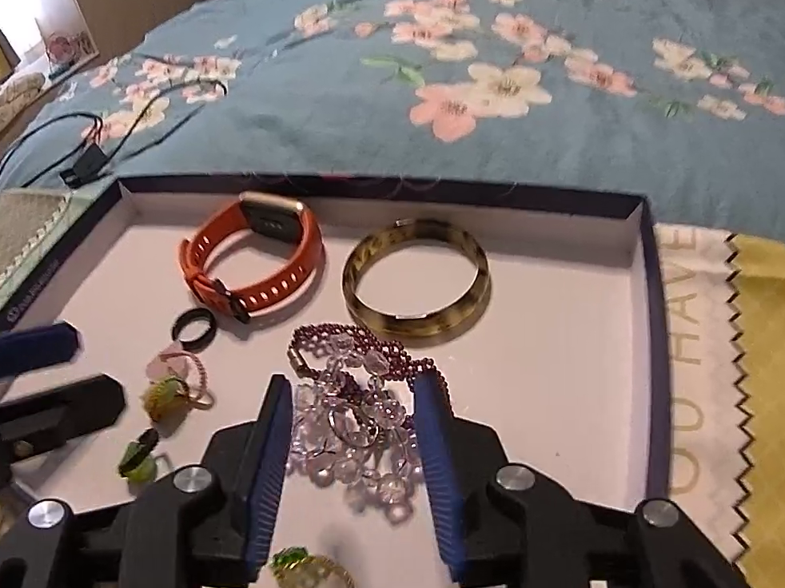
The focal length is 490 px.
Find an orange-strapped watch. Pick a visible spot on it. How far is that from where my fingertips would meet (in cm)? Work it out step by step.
Where the fingertips would meet: at (354, 403), depth ≈ 12.9 cm
Orange-strapped watch: at (278, 217), depth ≈ 23.2 cm
Ahead = object depth − fingertip depth = 23.2 − 12.9 = 10.3 cm
Right of the fingertips ≈ -3.5 cm
Down from the fingertips ≈ -6.1 cm
Distance = √(ahead² + right² + down²) = √(10.3² + (-3.5)² + (-6.1)²) = 12.5 cm
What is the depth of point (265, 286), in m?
0.206
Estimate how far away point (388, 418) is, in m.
0.159
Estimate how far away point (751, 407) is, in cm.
12.9
